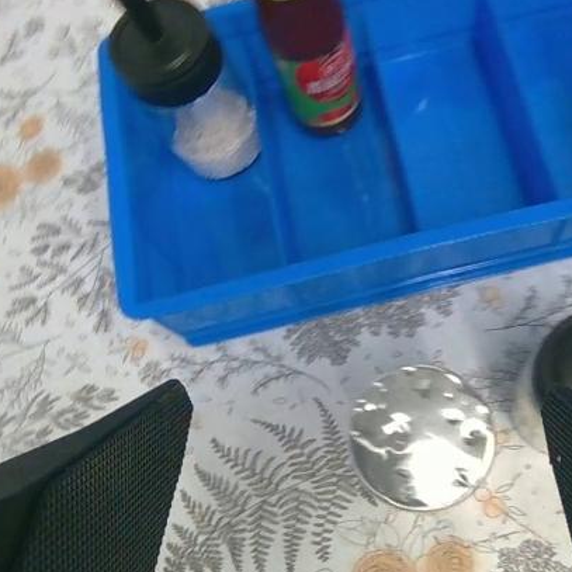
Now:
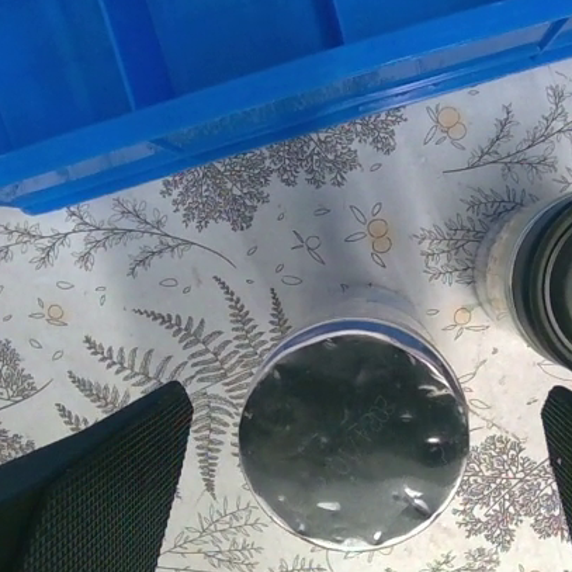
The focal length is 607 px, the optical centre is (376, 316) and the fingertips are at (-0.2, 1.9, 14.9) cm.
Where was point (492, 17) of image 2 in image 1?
[512, 218]
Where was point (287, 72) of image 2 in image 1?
[383, 245]
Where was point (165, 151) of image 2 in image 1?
[291, 304]
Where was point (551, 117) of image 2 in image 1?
[565, 295]
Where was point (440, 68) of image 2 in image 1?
[484, 257]
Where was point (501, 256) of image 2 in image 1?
[527, 379]
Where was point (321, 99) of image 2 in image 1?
[401, 271]
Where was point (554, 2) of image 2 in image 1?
[551, 210]
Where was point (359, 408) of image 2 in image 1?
[422, 409]
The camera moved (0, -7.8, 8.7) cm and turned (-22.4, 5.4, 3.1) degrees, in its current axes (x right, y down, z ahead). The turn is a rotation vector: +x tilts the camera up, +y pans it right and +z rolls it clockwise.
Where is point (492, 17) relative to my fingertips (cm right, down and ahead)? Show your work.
Same point in image 1: (512, 218)
Lens distortion: small
Corrected for the turn = (512, 218) rotated by (22.4, -5.4, -3.1) degrees = (456, -60)
Disparity in y = -60 − 17 = -77 px
Pixels from centre = -60 − 316 = -376 px
Depth = (focal length × move down − pixels from centre × move ahead) ÷ disparity = (607 × (-7.8) − (-376) × 8.7) ÷ (-77) = (-4734.6 − (-3271.2)) ÷ (-77) = -1463.4 ÷ (-77) = 19.0 cm
Right of the camera ≈ 3.7 cm
Down from the camera ≈ -9.5 cm
Offset = (right, down, depth) − fingertips = (3.7, -9.5, 19.0) − (-0.2, 1.9, 14.9) = (3.9, -11.4, 4.1) cm
Between the fingers? no
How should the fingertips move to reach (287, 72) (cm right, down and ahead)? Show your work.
Same point in image 1: (383, 245)
Lens distortion: small
Corrected for the turn = (383, 245) rotated by (22.4, -5.4, -3.1) degrees = (310, -21)
Disparity in y = -21 − 72 = -93 px
Pixels from centre = -21 − 316 = -337 px
Depth = (focal length × move down − pixels from centre × move ahead) ÷ disparity = (607 × (-7.8) − (-337) × 8.7) ÷ (-93) = (-4734.6 − (-2931.9)) ÷ (-93) = -1802.7 ÷ (-93) = 19.4 cm
Right of the camera = (x − centre x) × depth ÷ focal length = (287 − 376) × 19.4 ÷ 607 = -2.8 cm
Down from the camera = (y − centre y) × depth ÷ focal length = (72 − 316) × 19.4 ÷ 607 = -7.8 cm
Offset = (right, down, depth) − fingertips = (-2.8, -7.8, 19.4) − (-0.2, 1.9, 14.9) = (-2.6, -9.7, 4.5) cm
Between the fingers? no
